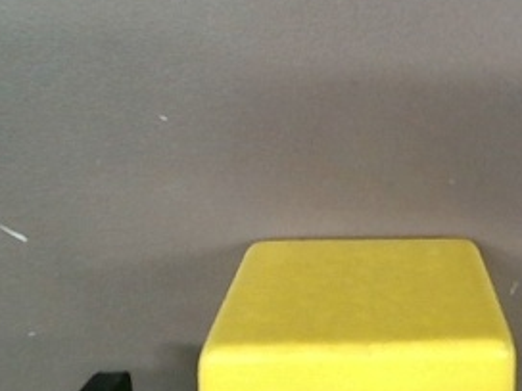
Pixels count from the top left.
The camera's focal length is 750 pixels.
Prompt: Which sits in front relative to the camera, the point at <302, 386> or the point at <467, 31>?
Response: the point at <302, 386>

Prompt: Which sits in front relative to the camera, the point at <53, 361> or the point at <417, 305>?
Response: the point at <417, 305>

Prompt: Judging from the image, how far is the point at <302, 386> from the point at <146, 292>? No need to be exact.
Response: 62 millimetres

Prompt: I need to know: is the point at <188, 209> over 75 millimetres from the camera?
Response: yes

